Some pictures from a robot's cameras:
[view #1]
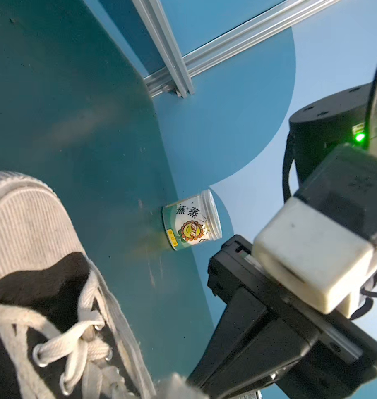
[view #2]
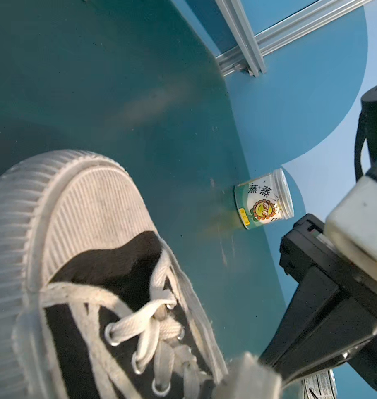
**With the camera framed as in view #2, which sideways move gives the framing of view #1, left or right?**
right

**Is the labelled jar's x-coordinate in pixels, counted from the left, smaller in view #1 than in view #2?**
yes

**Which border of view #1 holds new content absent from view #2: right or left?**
right

